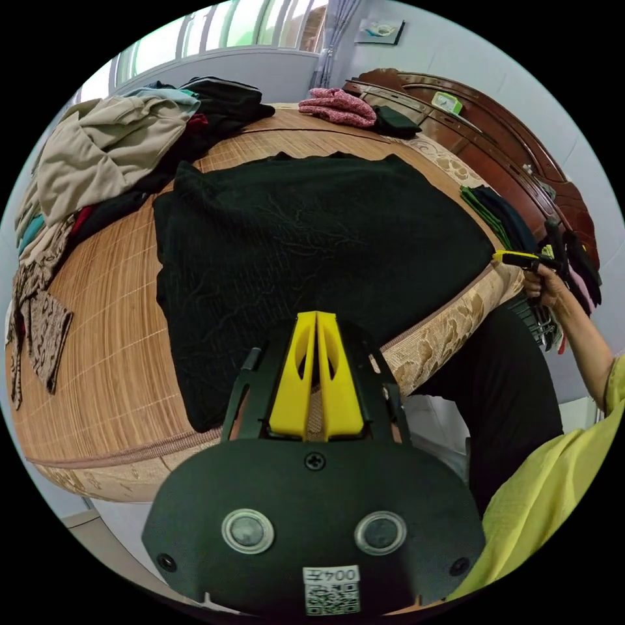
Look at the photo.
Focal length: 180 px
camera depth of the point at (x=239, y=276): 16 cm
camera-to-point at (x=369, y=246) distance: 21 cm
the point at (x=184, y=178) camera range: 18 cm
deeper of the point at (x=444, y=207) and the point at (x=191, y=319): The point at (x=444, y=207)
sensor-to-point at (x=427, y=387) distance: 45 cm
depth of the point at (x=399, y=346): 20 cm
